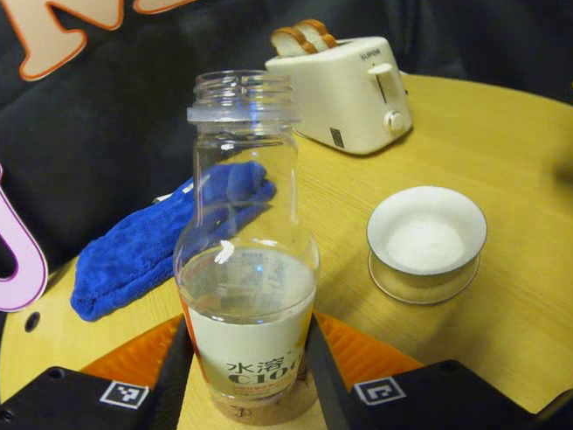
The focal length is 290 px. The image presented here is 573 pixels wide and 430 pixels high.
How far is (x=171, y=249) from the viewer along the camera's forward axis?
317 millimetres

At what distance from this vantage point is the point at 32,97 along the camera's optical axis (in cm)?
25.2

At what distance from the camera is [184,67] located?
1.265ft

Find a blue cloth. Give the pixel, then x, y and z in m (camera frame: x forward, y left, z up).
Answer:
(153, 246), at (0.323, 0.167, -0.048)

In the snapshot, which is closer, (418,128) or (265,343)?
(265,343)

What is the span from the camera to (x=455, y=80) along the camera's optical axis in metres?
0.494

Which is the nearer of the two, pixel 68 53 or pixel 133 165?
pixel 68 53

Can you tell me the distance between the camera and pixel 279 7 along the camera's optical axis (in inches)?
15.13

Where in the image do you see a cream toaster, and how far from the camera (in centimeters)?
(345,93), 29.6 centimeters

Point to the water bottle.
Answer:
(247, 255)

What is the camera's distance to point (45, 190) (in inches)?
13.26

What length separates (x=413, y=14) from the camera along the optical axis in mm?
432

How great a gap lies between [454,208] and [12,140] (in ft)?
1.868

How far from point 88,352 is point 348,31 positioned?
0.744 m

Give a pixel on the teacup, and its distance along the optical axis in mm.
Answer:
(426, 239), 192 mm

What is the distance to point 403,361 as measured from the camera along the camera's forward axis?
0.290ft

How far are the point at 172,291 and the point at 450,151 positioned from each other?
0.394 m

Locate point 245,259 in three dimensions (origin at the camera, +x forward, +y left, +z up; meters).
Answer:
(0.091, 0.014, -0.017)

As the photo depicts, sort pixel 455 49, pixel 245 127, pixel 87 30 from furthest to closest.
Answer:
pixel 455 49
pixel 87 30
pixel 245 127

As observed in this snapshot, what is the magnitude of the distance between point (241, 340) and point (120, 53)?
0.458 metres

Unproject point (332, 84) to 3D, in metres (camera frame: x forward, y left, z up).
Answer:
(0.291, -0.058, 0.171)
